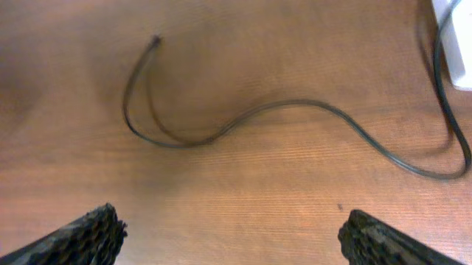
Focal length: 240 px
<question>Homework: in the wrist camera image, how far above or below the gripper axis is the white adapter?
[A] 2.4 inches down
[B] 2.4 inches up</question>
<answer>[B] 2.4 inches up</answer>
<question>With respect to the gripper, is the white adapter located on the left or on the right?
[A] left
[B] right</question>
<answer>[B] right</answer>
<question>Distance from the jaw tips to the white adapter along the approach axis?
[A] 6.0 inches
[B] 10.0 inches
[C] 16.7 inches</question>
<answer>[A] 6.0 inches</answer>
